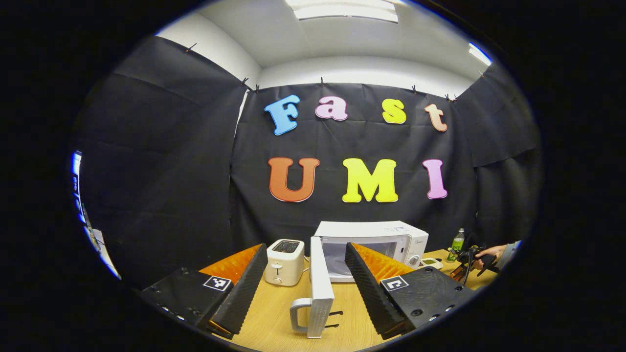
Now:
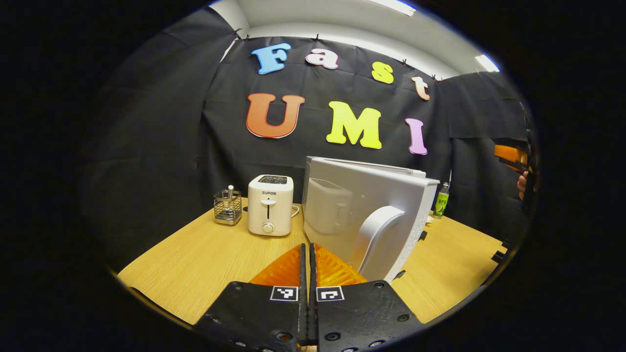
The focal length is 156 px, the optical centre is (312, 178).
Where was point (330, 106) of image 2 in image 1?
[344, 165]
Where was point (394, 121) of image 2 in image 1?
[411, 167]
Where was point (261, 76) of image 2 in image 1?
[278, 137]
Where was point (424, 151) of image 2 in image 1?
[444, 194]
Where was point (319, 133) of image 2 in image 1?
[335, 194]
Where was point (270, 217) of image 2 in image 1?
[279, 274]
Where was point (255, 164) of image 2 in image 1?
[280, 224]
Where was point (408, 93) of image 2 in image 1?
[424, 129]
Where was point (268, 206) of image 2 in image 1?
[277, 268]
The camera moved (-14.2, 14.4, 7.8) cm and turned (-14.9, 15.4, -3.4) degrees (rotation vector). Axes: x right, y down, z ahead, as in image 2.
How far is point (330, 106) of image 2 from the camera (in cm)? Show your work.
Match in image 1: (344, 165)
Lens distortion: too large to triangulate
Estimated depth ≈ 80.3 cm
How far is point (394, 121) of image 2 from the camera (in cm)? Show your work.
Match in image 1: (411, 167)
Lens distortion: too large to triangulate
Estimated depth ≈ 85.7 cm
